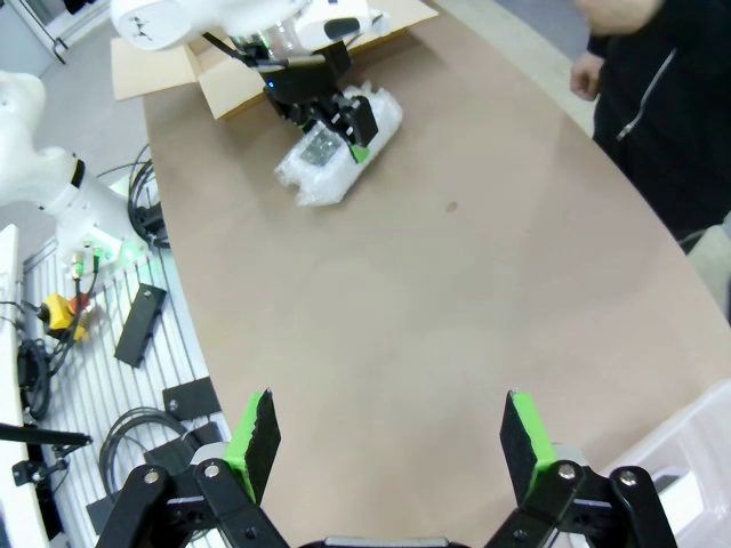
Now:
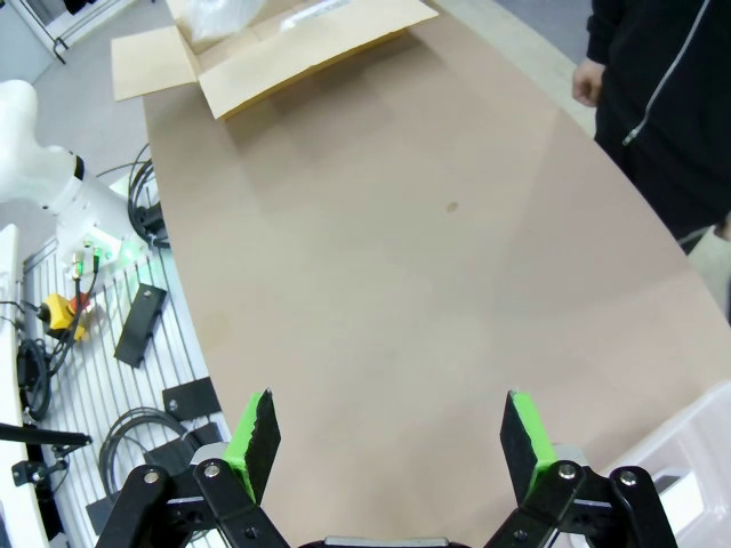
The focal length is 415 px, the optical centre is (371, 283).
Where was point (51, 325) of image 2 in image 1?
[51, 326]
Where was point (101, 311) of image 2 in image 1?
[101, 311]
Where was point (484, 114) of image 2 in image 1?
[484, 114]
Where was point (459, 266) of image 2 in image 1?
[459, 266]
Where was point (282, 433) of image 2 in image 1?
[282, 433]
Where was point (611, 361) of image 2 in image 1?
[611, 361]
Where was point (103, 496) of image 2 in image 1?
[103, 495]
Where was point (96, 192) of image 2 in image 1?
[96, 192]
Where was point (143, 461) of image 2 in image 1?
[143, 461]
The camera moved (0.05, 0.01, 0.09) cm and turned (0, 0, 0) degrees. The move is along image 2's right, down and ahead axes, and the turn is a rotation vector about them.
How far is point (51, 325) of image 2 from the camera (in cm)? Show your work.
Same point in image 1: (51, 326)
Lens distortion: too large to triangulate
Estimated depth ~ 58.9 cm
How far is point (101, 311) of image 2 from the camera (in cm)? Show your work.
Same point in image 1: (101, 311)
Lens distortion: too large to triangulate
Estimated depth ~ 68.4 cm
